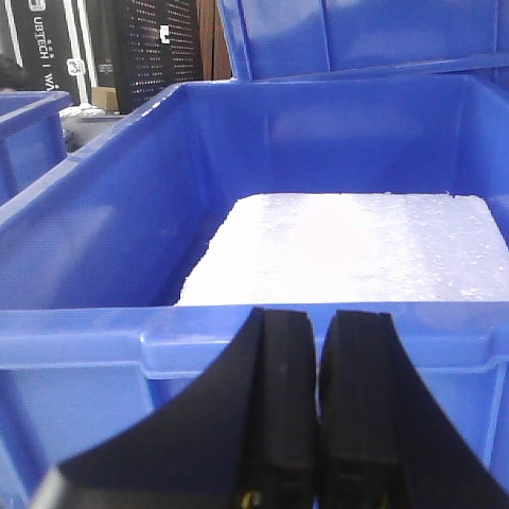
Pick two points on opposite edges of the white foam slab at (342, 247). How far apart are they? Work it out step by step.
Real span ≈ 23.8 cm
Opposite edges: (207, 249), (506, 245)
Span in pixels = √((506 - 207)² + (249 - 245)²) = 299 px
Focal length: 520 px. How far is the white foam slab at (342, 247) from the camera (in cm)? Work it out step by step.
Distance from the camera = focal length · real span / span in pixels = 520 · 23.8 / 299 = 41.4 cm
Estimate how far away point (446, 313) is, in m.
0.185
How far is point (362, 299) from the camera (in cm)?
35.3
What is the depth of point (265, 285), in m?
0.373
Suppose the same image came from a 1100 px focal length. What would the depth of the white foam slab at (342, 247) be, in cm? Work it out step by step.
Distance from the camera = focal length · real span / span in pixels = 1100 · 23.8 / 299 = 87.6 cm
